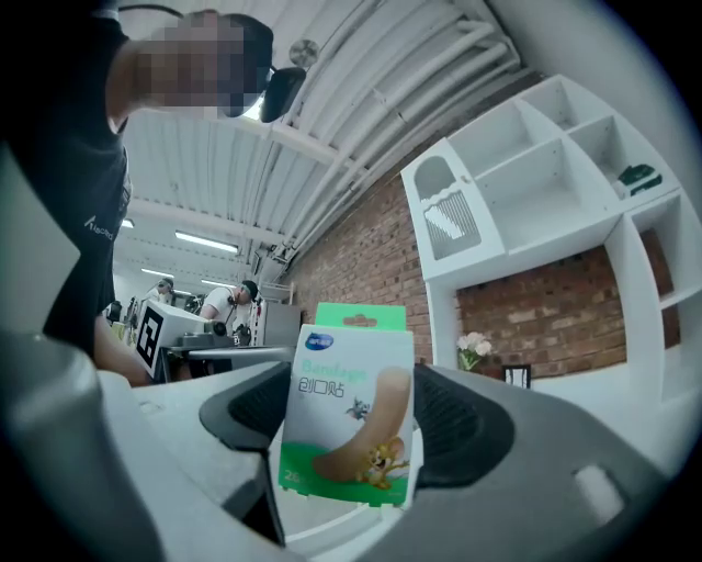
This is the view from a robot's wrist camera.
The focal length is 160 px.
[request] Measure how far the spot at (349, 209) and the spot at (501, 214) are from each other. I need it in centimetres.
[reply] That's roughly 175.4 centimetres.
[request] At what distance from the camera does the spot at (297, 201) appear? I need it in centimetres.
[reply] Around 243.3 centimetres.
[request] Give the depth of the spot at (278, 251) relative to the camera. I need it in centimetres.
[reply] 307.7 centimetres or so.
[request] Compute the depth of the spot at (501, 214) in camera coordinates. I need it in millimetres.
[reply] 611 millimetres.
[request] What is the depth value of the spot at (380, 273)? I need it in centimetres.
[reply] 137.2 centimetres from the camera.
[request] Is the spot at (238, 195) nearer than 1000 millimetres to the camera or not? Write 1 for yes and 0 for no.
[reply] 0
